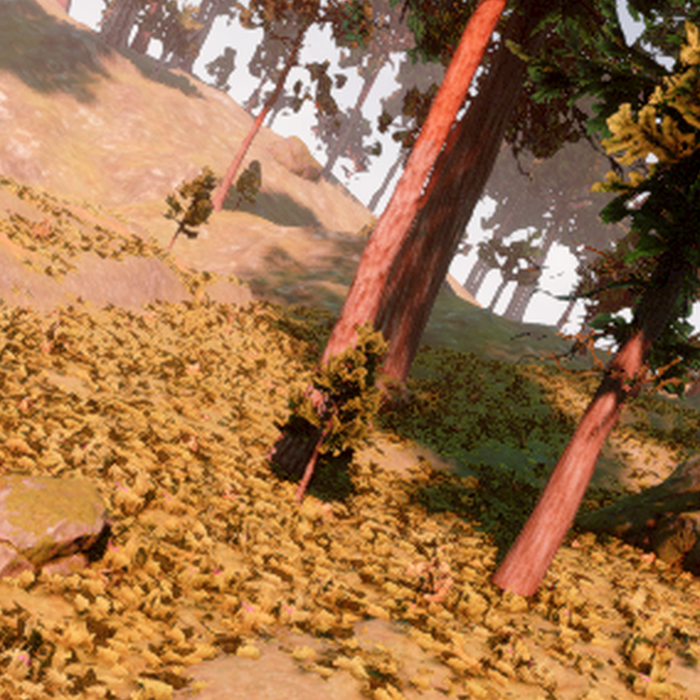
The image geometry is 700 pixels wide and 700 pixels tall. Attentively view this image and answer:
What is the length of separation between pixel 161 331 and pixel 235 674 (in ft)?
56.0

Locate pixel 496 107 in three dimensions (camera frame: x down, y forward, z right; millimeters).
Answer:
(-7230, 25730, 4602)

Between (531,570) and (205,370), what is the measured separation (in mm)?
11120

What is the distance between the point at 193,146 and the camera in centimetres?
6826

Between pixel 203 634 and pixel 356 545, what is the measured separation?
174 inches

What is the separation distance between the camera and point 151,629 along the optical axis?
29.4ft

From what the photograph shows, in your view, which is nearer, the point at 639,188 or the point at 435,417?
the point at 639,188

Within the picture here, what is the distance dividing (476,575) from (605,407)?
358 centimetres

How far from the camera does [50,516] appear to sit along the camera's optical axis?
9442 millimetres

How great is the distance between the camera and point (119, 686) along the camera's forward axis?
25.6ft

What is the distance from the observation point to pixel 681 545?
50.0 feet

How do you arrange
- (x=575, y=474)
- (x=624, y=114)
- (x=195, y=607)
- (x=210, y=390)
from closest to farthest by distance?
(x=195, y=607), (x=624, y=114), (x=575, y=474), (x=210, y=390)

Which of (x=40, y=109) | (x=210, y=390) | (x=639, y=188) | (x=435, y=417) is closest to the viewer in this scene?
(x=639, y=188)

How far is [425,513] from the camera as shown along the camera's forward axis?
16.7 meters

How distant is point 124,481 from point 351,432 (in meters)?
4.15

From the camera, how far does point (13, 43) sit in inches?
2562

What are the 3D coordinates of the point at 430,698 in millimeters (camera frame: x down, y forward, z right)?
(3827, 8071, 873)

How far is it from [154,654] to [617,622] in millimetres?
7271

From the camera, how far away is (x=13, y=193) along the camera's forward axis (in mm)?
27261

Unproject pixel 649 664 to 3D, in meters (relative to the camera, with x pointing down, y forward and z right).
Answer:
(4.14, 9.62, 3.92)

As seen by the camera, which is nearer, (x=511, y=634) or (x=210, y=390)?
(x=511, y=634)

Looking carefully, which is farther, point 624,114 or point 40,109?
point 40,109

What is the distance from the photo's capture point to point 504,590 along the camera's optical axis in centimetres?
1262
